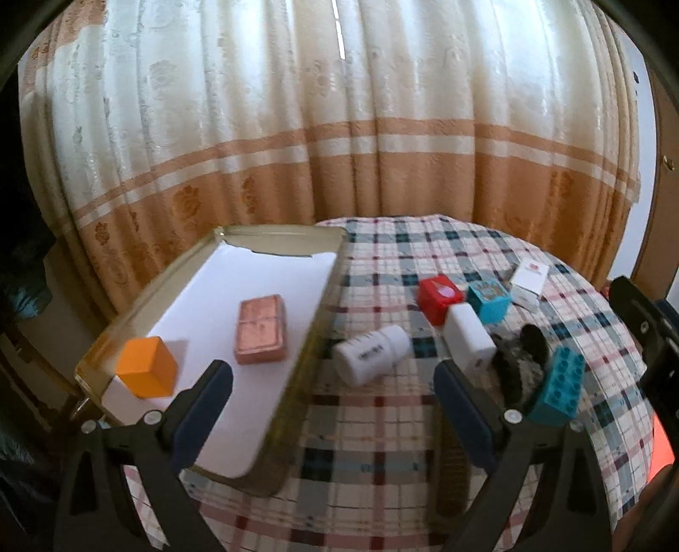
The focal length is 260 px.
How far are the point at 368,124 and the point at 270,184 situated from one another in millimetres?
245

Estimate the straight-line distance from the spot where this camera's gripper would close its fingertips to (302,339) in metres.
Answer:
0.101

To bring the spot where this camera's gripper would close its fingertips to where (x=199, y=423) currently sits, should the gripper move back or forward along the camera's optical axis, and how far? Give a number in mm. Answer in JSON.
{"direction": "back", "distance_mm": 59}

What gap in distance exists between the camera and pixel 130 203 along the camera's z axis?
50.3cm

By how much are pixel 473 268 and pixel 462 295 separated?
10.9 cm

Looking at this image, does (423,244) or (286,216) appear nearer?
(423,244)

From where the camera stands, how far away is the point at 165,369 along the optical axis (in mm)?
176

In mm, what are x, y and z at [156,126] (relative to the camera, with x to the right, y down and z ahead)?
(-390, -364, 391)

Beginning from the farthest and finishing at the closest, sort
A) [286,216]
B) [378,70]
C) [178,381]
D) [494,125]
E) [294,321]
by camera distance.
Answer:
1. [286,216]
2. [494,125]
3. [378,70]
4. [294,321]
5. [178,381]

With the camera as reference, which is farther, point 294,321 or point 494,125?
point 494,125

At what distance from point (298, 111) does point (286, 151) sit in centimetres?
8.5

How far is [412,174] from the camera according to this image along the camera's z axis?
1.422 ft

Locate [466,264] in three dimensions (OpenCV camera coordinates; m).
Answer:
(0.179, -0.035, 0.313)

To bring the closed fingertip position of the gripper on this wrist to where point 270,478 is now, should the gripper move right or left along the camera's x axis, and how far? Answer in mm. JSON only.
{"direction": "left", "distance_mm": 34}

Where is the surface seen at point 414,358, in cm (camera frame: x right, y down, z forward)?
(7.1, 5.8, 21.1)

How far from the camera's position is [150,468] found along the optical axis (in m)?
0.042

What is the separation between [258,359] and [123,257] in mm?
777

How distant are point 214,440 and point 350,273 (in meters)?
0.243

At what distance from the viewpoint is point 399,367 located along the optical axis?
0.206 m

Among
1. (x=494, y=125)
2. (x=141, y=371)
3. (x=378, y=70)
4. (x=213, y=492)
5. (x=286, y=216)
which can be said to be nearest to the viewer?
(x=213, y=492)

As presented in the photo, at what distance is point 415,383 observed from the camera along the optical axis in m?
0.190

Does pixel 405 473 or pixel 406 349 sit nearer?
pixel 405 473

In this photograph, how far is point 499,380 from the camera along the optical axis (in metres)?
0.174

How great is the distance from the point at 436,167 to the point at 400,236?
0.572 feet

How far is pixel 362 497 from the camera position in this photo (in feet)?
0.403

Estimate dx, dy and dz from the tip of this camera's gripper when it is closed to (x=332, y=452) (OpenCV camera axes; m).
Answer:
(0.001, 0.075, 0.022)

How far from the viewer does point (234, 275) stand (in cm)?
31.3
